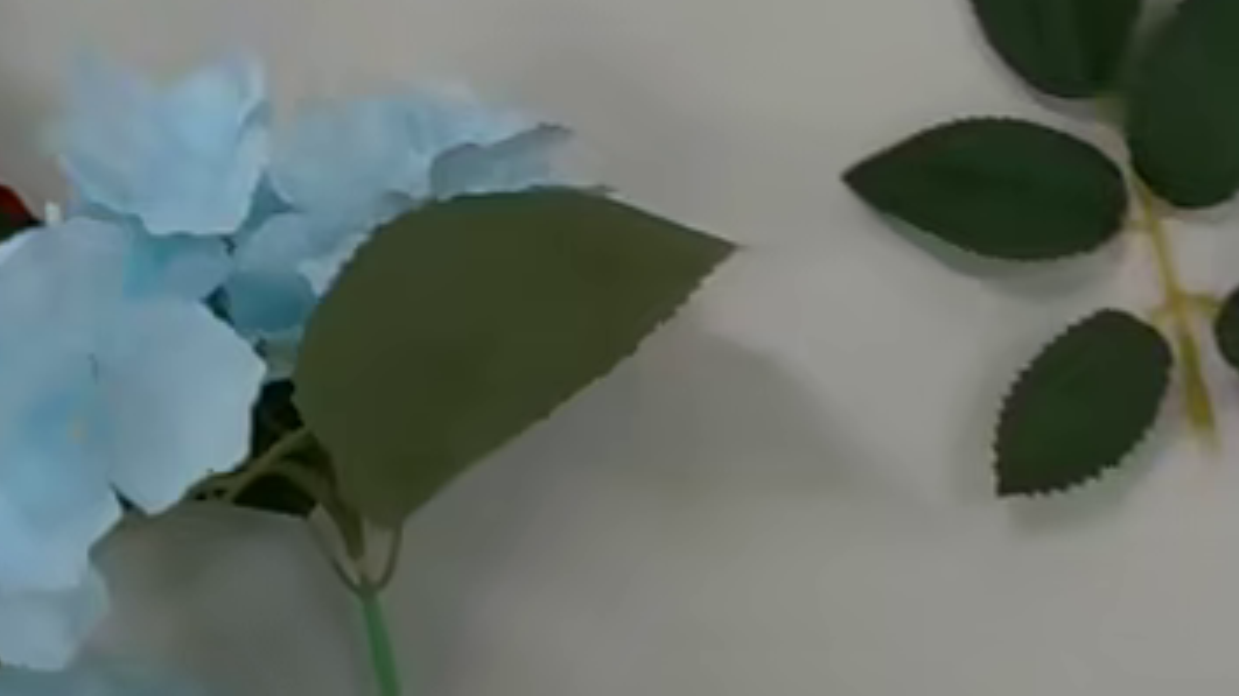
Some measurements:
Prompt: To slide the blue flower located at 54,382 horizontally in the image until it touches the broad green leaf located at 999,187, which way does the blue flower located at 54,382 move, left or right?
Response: right

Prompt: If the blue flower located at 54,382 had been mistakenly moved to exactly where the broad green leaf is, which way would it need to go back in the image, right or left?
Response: left

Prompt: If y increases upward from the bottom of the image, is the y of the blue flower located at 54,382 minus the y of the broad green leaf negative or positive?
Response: negative

